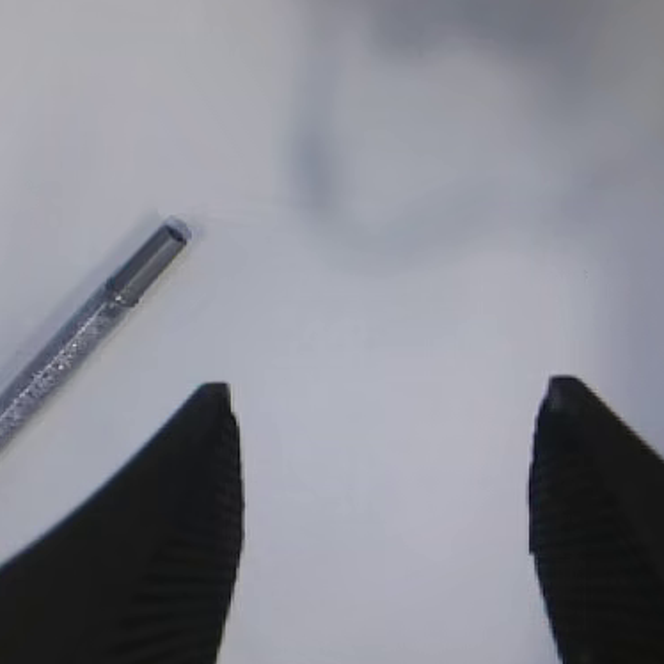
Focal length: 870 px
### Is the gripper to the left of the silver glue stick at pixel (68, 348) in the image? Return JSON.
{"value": false}

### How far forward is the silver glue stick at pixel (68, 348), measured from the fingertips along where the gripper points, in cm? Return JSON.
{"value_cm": 18.9}

